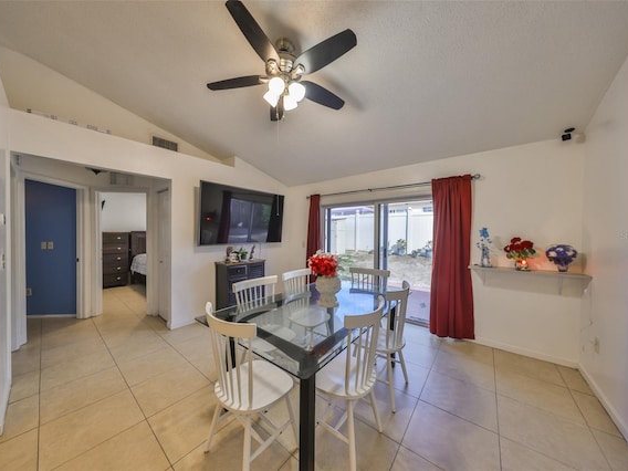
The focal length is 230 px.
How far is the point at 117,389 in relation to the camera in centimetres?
187

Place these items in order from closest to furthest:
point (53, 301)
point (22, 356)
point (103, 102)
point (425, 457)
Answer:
point (425, 457) < point (22, 356) < point (103, 102) < point (53, 301)

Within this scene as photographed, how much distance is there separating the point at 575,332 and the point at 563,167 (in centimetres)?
163

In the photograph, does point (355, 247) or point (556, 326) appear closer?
point (556, 326)

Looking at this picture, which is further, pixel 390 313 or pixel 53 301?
pixel 53 301

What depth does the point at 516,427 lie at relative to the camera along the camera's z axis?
5.37 ft

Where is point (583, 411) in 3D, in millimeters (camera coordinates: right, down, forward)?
(1986, 1304, 1791)

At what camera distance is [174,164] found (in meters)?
3.01

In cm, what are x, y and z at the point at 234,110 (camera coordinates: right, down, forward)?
(-93, -146, 266)

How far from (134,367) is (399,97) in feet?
11.9

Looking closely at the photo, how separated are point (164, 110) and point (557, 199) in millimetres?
4502

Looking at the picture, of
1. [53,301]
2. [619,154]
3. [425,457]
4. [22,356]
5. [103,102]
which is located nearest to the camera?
[425,457]

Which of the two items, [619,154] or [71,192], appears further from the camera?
[71,192]

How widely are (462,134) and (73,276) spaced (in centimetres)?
549

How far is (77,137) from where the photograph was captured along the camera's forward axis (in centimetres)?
227

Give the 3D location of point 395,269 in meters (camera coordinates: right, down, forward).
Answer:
(1.26, 0.53, 3.68)

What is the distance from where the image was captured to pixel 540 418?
1716mm

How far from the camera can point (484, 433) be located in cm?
158

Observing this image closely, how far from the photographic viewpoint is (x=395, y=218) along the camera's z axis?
363 centimetres

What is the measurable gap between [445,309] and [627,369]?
1.38 meters

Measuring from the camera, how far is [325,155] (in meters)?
3.31

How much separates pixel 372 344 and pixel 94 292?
13.7ft

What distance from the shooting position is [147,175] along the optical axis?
9.10ft
